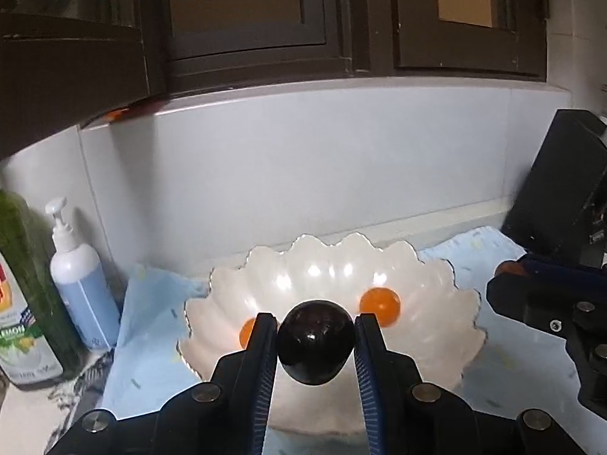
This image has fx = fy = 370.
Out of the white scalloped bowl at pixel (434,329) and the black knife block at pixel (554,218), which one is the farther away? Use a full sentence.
Ranking the white scalloped bowl at pixel (434,329) and the black knife block at pixel (554,218) by depth, the farther comes out as the black knife block.
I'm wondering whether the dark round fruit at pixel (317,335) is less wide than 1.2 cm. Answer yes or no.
no
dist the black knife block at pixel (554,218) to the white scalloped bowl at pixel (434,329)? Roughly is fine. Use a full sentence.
Measured in 3D, the distance from the black knife block at pixel (554,218) to the white scalloped bowl at pixel (434,329) is 26 cm.
